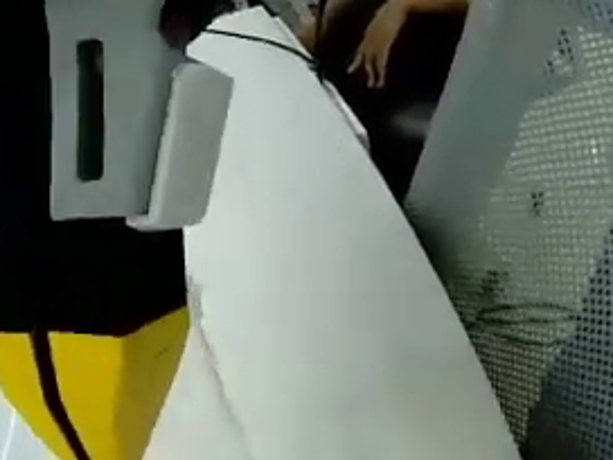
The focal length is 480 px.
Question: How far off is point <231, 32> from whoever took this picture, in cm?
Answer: About 58.6 cm.

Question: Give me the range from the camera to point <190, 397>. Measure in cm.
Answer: About 21.6 cm.

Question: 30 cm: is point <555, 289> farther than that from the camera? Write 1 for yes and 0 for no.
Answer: 0

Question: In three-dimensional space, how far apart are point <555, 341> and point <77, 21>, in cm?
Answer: About 21.5 cm.

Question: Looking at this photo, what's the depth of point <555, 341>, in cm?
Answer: About 19.5 cm.

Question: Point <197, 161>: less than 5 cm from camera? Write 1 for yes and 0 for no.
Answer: 0

